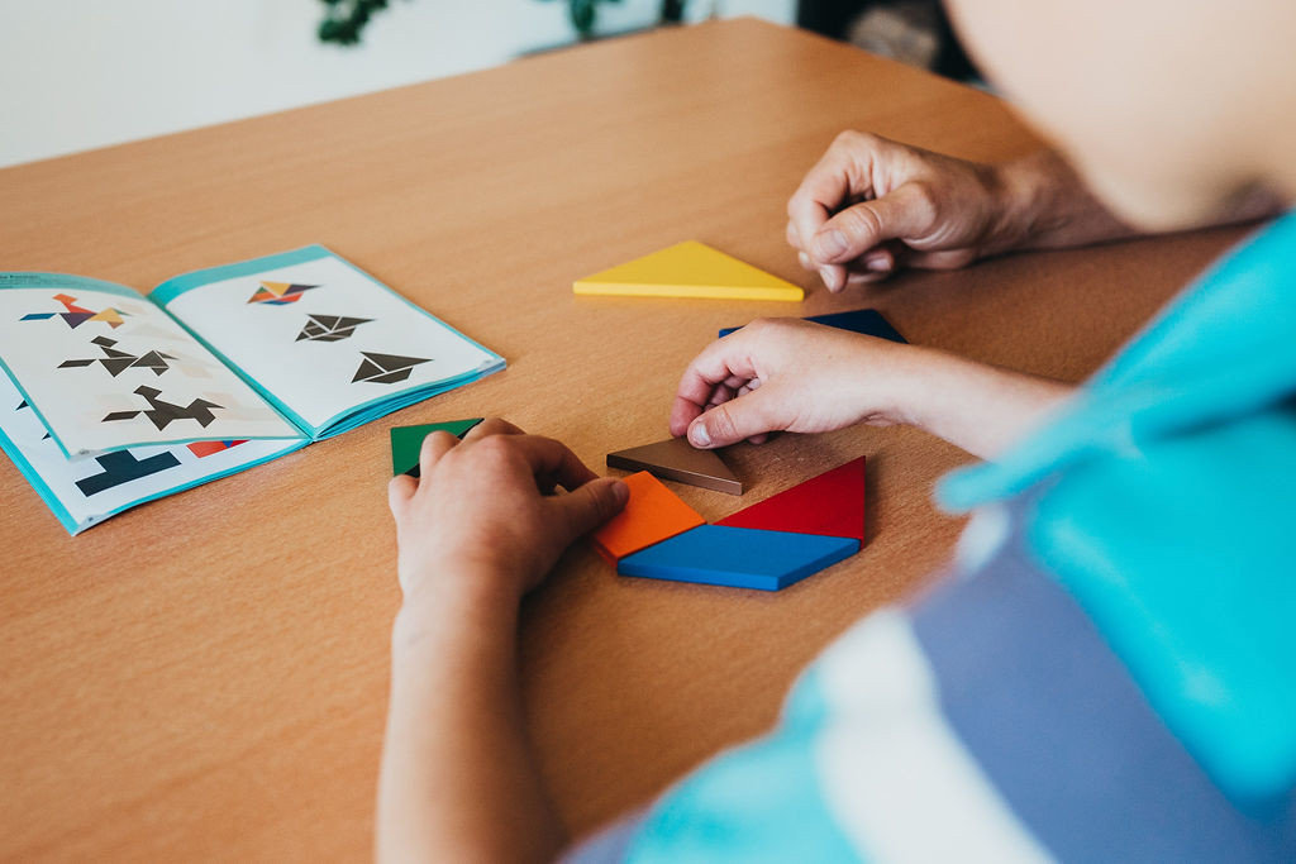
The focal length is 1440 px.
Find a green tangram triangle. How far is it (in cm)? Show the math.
Position in the image: (415, 442)
Edges: (391, 457), (480, 418)
Size in pixels = √((480 − 391)² + (457 − 418)²) = 97 px
Physical size ≈ 3.8 cm
Depth = focal length × physical size / size in pixels = 1440 × 3.8 / 97 = 56.4 cm
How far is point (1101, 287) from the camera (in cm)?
68.1
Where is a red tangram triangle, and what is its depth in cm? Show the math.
Position in the image: (813, 505)
Edges: (715, 524), (863, 495)
Size in pixels = √((863 − 715)² + (524 − 495)²) = 151 px
Physical size ≈ 5.6 cm
Depth = focal length × physical size / size in pixels = 1440 × 5.6 / 151 = 53.4 cm
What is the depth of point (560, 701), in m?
0.473
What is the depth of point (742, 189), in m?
0.776
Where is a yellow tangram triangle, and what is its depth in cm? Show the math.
Position in the image: (691, 276)
Edges: (572, 283), (803, 291)
Size in pixels = √((803 − 572)² + (291 − 283)²) = 231 px
Physical size ≈ 10.9 cm
Depth = focal length × physical size / size in pixels = 1440 × 10.9 / 231 = 67.9 cm
